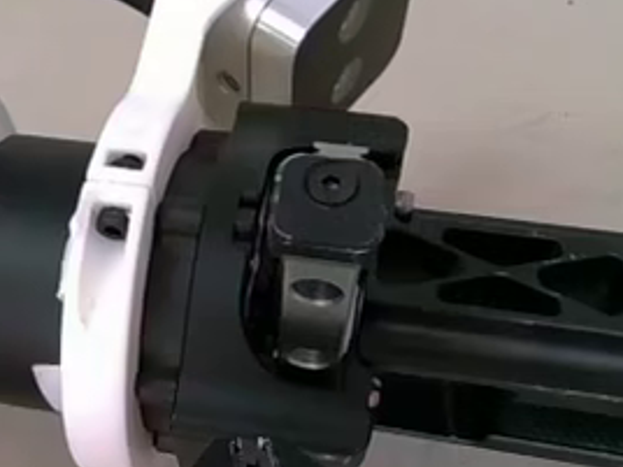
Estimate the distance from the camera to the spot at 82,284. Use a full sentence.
From the viewpoint of this photo, the spot at 82,284 is 124 millimeters away.

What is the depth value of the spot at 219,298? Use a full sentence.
In camera coordinates, the spot at 219,298 has a depth of 129 millimeters.

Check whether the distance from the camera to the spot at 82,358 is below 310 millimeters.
yep

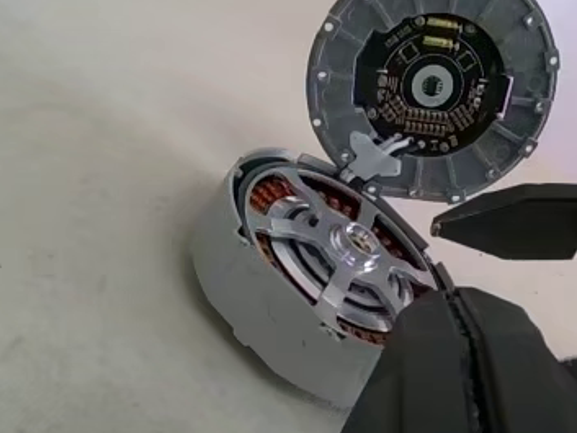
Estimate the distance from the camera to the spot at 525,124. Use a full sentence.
From the viewpoint of this photo, the spot at 525,124 is 231 millimeters away.

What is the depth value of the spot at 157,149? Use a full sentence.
In camera coordinates, the spot at 157,149 has a depth of 247 millimeters.

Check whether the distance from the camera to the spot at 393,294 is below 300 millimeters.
yep

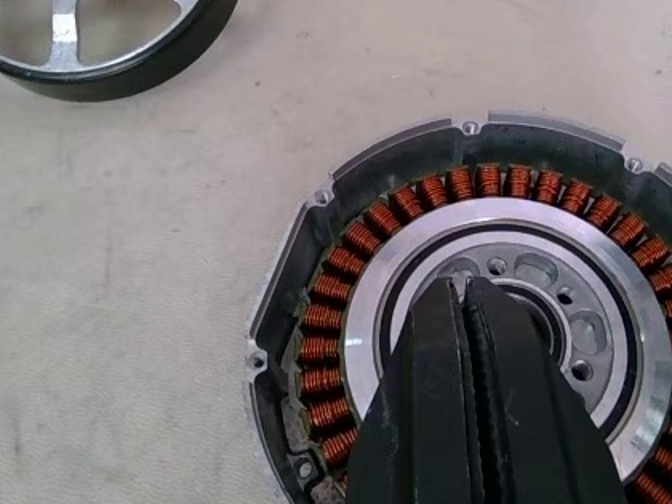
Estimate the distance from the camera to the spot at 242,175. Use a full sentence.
From the viewpoint of this photo, the spot at 242,175 is 160 millimeters away.

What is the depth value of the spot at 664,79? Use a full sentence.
In camera coordinates, the spot at 664,79 has a depth of 156 millimeters.

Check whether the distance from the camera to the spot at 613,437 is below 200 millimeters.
yep

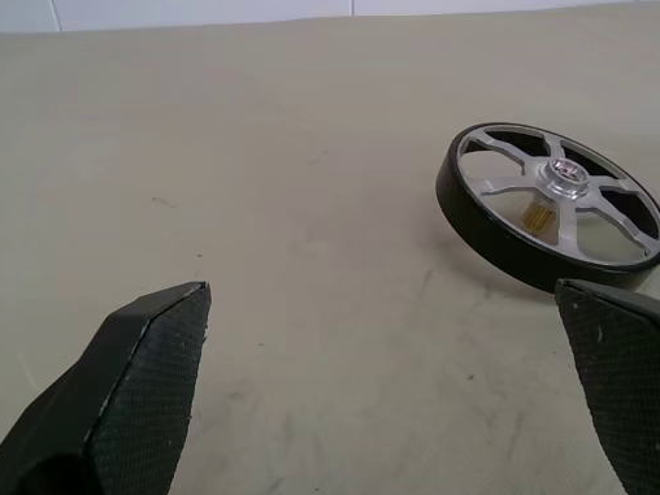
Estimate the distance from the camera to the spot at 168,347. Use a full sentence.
From the viewpoint of this photo, the spot at 168,347 is 81 millimeters away.

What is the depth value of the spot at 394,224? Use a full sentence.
In camera coordinates, the spot at 394,224 has a depth of 218 millimeters.

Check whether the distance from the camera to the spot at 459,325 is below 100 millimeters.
nope

